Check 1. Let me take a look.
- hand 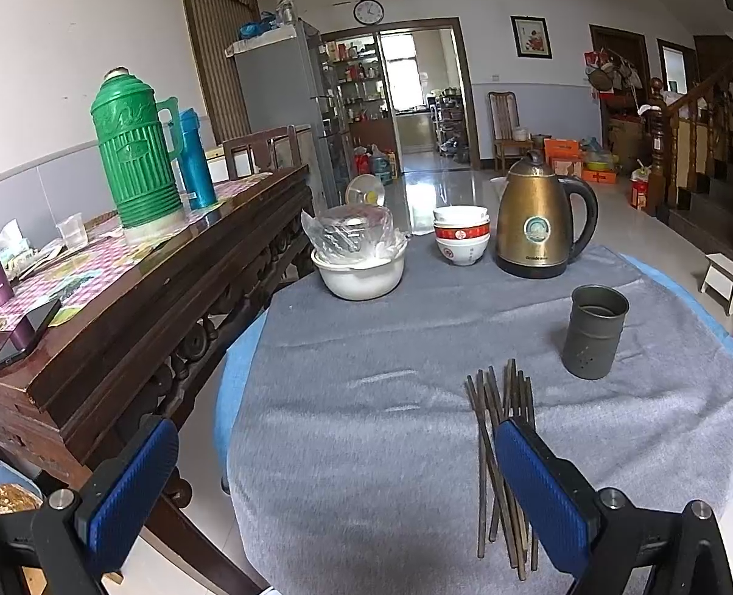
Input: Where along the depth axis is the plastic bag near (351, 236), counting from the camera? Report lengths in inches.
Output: 24.6 inches.
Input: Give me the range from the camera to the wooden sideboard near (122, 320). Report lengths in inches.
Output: 14.9 inches.
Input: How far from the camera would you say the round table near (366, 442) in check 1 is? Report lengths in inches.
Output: 15.7 inches.
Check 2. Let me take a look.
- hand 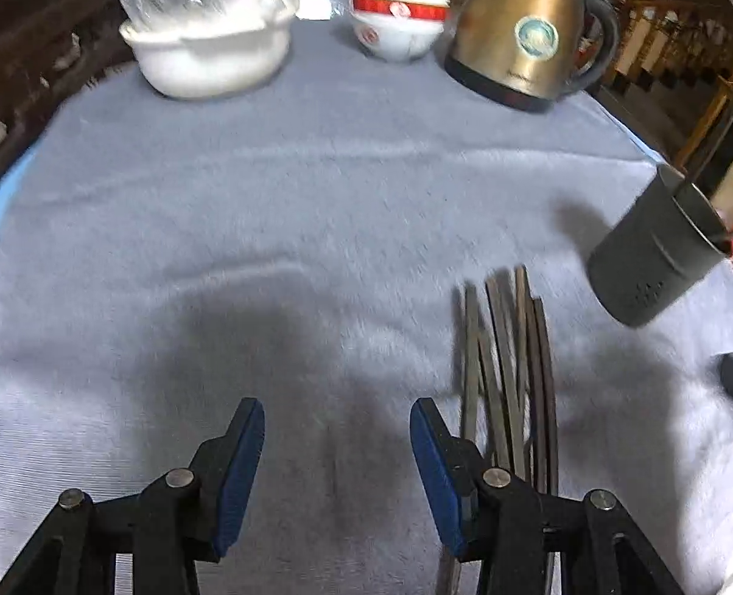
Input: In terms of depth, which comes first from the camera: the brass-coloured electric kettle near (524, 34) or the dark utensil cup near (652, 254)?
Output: The dark utensil cup.
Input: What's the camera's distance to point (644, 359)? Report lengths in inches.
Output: 8.7 inches.
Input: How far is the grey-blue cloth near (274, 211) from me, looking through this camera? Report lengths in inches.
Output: 9.2 inches.
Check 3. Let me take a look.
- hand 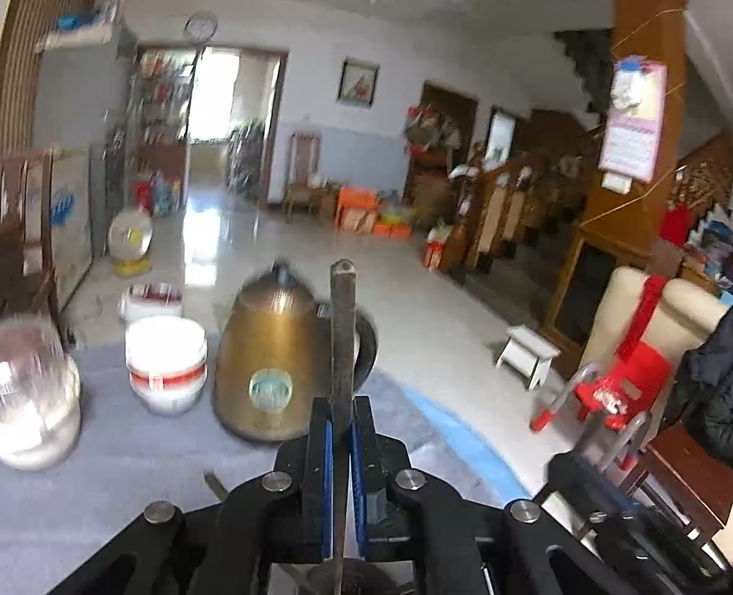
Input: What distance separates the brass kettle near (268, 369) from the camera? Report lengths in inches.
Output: 16.1 inches.
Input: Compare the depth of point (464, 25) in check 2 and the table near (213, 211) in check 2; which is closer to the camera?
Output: The table near (213, 211) in check 2.
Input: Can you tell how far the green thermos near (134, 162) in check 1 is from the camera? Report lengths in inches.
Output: 20.7 inches.
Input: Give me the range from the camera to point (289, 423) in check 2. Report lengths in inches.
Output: 6.5 inches.
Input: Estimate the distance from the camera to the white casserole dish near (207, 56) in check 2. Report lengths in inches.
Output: 10.0 inches.
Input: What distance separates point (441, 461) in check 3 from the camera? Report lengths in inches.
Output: 19.1 inches.
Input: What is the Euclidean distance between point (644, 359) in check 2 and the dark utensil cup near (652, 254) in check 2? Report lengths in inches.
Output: 3.3 inches.
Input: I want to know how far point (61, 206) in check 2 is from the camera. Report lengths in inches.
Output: 8.3 inches.
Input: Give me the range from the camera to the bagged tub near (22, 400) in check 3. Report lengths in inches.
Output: 10.0 inches.
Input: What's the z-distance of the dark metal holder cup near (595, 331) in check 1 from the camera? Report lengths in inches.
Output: 15.3 inches.
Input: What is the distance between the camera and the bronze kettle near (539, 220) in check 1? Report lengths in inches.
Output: 24.5 inches.
